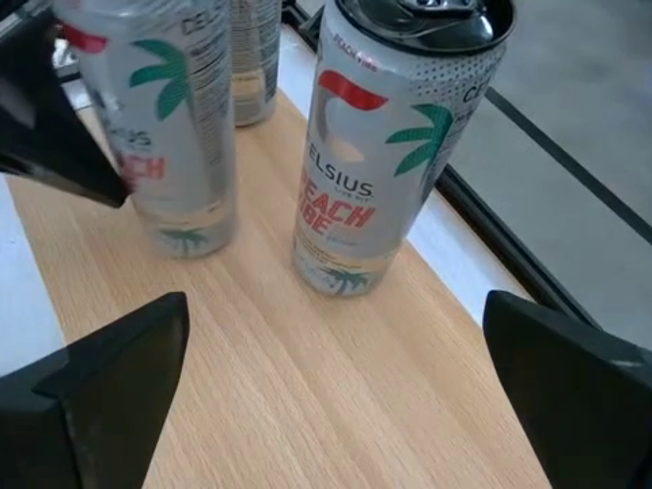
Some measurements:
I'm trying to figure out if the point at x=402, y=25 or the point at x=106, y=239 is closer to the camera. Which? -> the point at x=402, y=25
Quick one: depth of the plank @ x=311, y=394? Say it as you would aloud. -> two hundred twenty-two millimetres
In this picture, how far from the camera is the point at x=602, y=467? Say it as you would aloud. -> seventy-eight millimetres
